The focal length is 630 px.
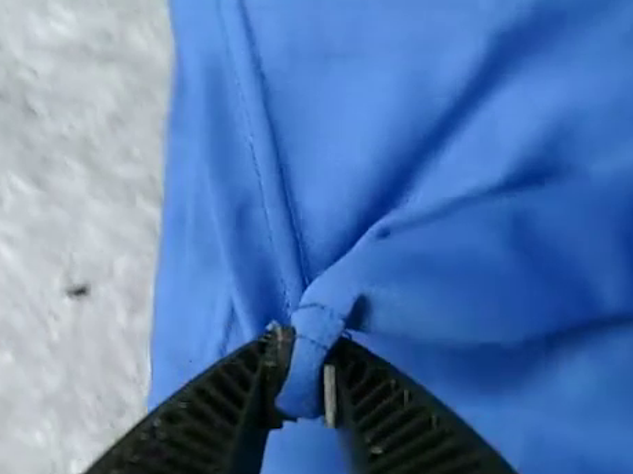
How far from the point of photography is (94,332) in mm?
178

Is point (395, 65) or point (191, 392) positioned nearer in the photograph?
point (191, 392)

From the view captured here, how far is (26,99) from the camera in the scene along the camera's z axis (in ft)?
0.572

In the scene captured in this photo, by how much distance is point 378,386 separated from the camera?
106 millimetres

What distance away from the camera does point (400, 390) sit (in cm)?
10.5

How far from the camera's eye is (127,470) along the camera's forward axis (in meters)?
0.088

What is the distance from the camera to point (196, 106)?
157 mm

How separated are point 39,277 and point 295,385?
0.322 feet

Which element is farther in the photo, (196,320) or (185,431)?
(196,320)

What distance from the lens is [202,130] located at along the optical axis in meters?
0.157

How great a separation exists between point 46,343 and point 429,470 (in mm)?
132

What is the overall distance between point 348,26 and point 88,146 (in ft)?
0.256

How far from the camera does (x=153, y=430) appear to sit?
0.096m

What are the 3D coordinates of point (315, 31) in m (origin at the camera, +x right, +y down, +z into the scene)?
(0.000, -0.049, 0.151)

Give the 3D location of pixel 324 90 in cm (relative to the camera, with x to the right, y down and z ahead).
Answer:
(0.2, -3.5, 15.2)

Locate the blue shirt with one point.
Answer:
(526, 197)

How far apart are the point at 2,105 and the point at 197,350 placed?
0.087 metres
